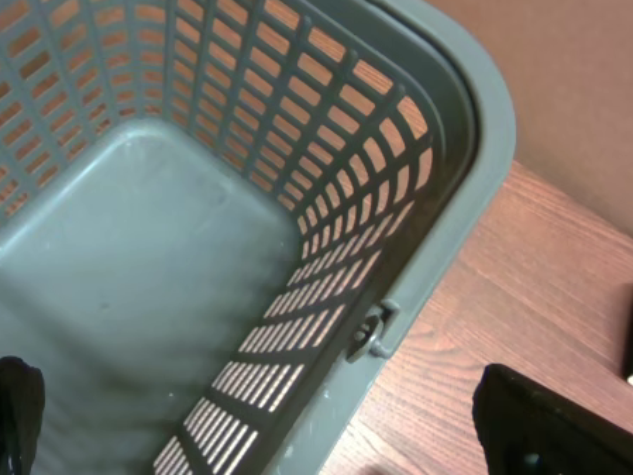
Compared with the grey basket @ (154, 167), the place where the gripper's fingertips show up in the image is lower.
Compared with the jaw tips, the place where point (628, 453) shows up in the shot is lower.
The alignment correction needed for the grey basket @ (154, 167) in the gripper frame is 4 in left and 3 in down.
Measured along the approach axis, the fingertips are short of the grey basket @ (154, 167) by 15 in.
